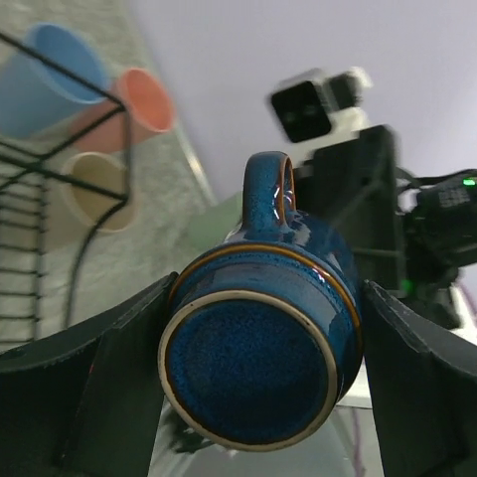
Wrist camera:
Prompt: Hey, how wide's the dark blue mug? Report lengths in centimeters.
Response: 5.9 cm

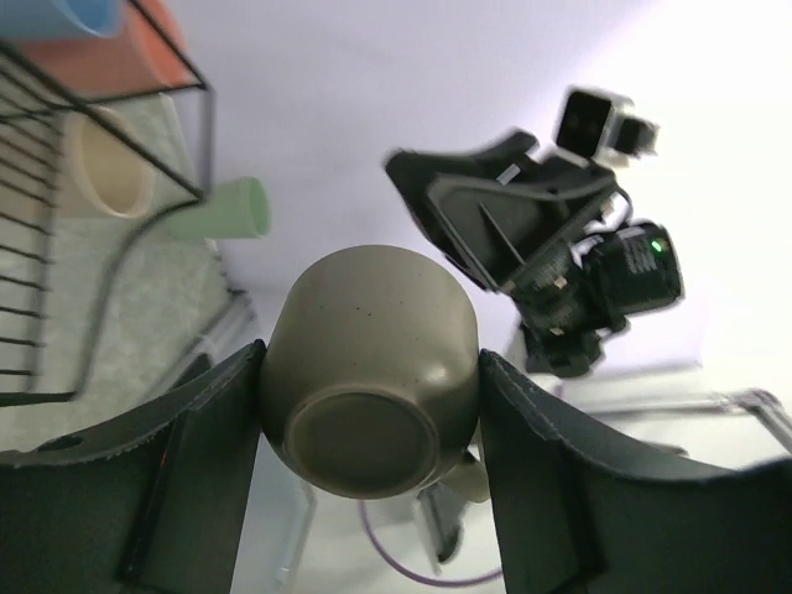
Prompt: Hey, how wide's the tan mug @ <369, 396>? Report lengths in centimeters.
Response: 5.5 cm

